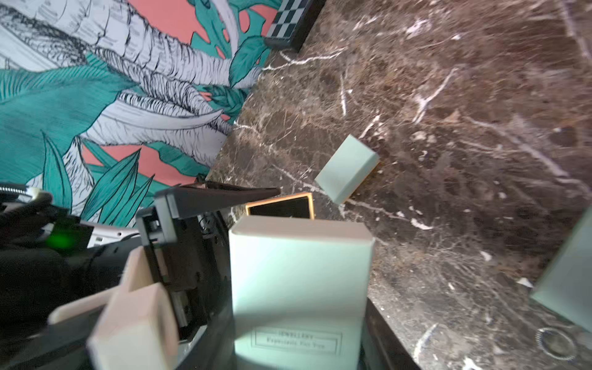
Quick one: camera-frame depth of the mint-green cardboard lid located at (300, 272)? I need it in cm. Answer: About 7.4 cm.
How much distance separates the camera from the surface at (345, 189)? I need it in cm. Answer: About 27.8 cm.
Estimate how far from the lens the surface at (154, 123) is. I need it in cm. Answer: About 57.3 cm.
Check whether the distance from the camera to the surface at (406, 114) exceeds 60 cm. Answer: No.
